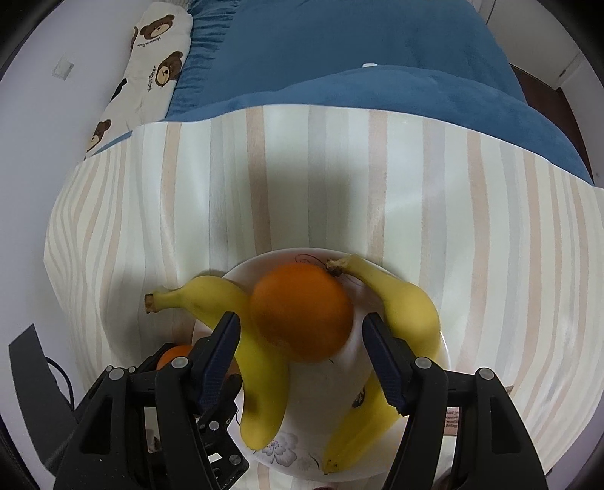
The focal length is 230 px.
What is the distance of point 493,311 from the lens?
111mm

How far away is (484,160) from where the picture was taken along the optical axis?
0.370ft

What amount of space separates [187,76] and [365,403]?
900 millimetres

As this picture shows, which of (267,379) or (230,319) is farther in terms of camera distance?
(267,379)

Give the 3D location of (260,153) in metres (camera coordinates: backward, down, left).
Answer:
(-0.118, -0.056, 0.022)

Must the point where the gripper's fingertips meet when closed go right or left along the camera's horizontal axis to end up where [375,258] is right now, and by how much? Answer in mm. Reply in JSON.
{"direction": "right", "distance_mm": 45}

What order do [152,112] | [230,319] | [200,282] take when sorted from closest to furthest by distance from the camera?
[230,319]
[200,282]
[152,112]

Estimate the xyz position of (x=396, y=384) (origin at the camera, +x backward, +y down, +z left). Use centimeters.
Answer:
(-7.0, 4.7, -3.4)

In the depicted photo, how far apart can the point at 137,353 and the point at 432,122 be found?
0.30 m

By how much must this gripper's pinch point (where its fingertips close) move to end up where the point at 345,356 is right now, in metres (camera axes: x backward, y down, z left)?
(-0.009, 0.029, -0.028)

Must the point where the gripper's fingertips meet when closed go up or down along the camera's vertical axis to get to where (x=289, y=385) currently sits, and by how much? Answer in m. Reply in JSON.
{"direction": "down", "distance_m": 0.058}

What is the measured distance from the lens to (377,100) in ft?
0.40

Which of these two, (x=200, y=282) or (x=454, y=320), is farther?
(x=200, y=282)

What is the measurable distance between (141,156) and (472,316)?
25.1 centimetres

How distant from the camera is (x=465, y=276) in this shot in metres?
0.12

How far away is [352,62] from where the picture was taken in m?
0.42

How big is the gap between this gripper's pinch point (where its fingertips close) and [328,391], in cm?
6.5

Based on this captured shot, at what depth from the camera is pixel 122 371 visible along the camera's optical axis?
0.203 ft

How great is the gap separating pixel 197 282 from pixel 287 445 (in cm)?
16.1

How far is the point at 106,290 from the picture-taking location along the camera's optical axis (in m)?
0.16

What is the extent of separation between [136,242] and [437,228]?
0.749 feet

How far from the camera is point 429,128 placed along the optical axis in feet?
0.38

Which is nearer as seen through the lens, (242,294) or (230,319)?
(230,319)

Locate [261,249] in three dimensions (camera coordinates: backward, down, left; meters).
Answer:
(-0.146, -0.004, 0.025)

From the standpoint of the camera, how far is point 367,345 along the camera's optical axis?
10.4 centimetres

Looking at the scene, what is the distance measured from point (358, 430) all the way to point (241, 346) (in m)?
0.09

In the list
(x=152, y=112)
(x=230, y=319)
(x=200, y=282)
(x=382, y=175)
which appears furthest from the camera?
(x=152, y=112)
